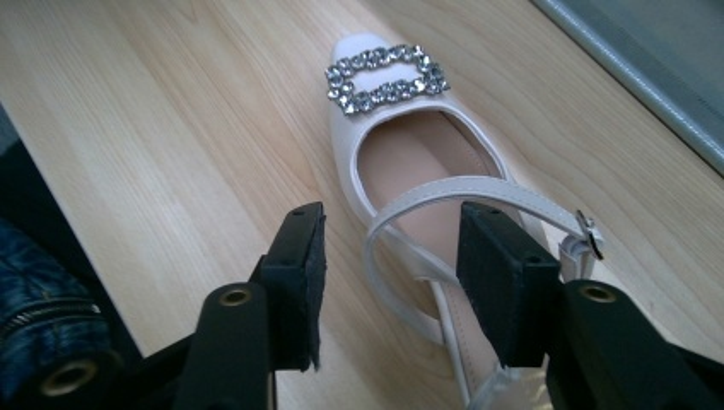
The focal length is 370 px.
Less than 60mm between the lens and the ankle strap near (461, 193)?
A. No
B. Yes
A
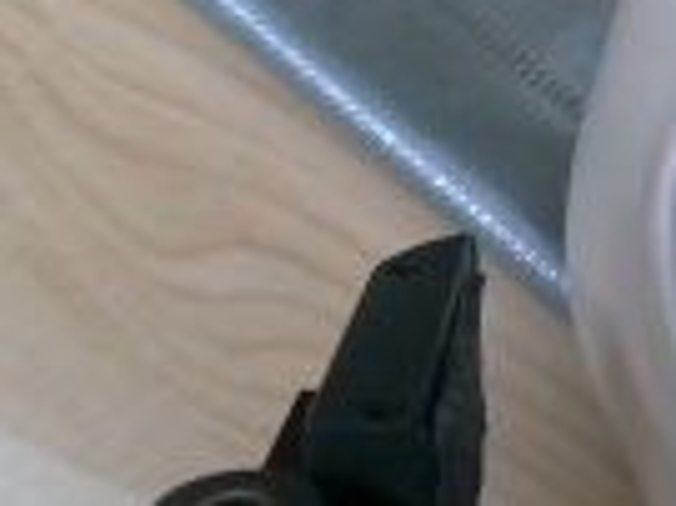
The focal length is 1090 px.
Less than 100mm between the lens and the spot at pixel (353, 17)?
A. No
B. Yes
A
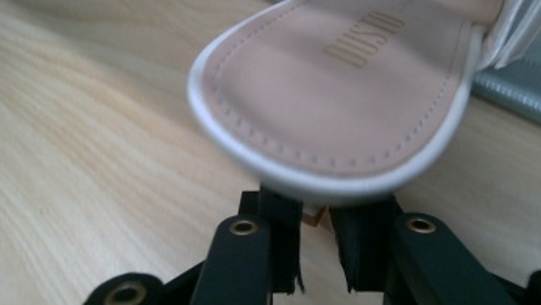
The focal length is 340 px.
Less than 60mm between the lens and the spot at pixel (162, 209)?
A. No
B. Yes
A
